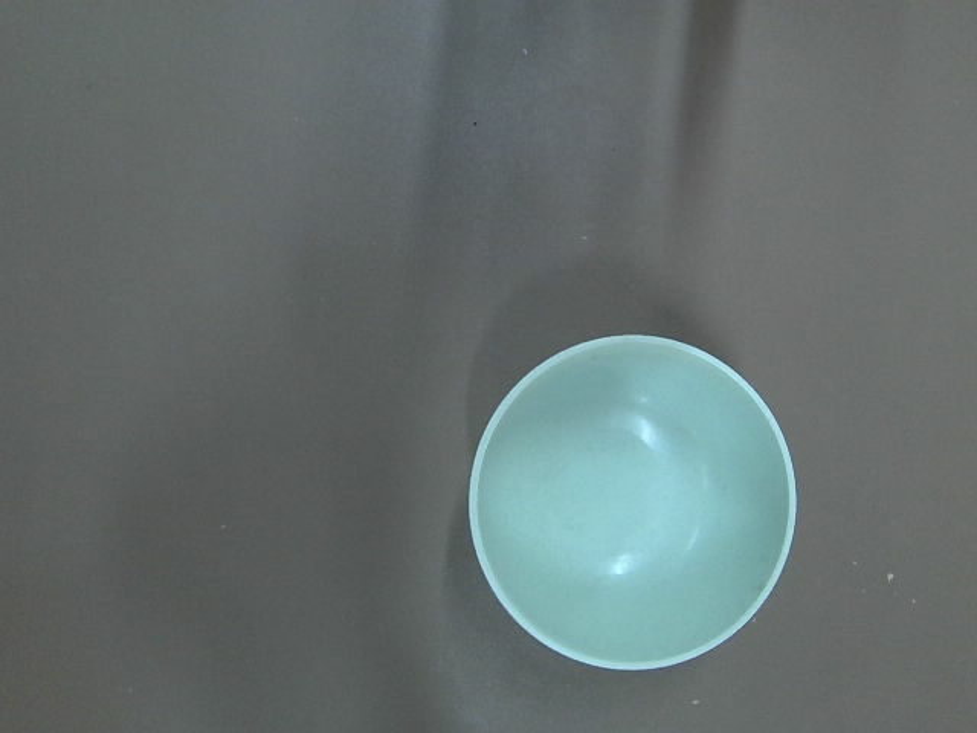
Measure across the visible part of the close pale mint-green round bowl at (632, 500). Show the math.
Actual size ≈ 13.5 cm
Edges: (632, 336), (632, 669)
Size in the image = 669 − 336 = 333 px
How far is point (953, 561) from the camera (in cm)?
35.6
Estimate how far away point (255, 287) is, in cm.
33.5
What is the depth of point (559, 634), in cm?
29.1
